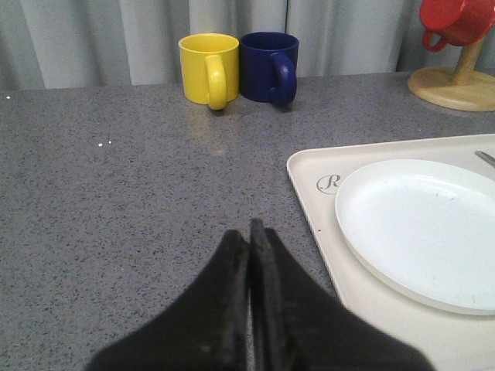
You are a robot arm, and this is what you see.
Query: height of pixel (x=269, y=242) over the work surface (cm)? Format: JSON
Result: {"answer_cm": 18.0}
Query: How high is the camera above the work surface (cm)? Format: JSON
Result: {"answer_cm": 25.6}
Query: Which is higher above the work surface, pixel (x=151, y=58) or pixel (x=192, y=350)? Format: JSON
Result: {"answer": "pixel (x=192, y=350)"}
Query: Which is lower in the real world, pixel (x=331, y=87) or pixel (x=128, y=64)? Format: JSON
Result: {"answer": "pixel (x=331, y=87)"}
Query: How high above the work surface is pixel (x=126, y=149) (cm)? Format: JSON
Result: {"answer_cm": 0.0}
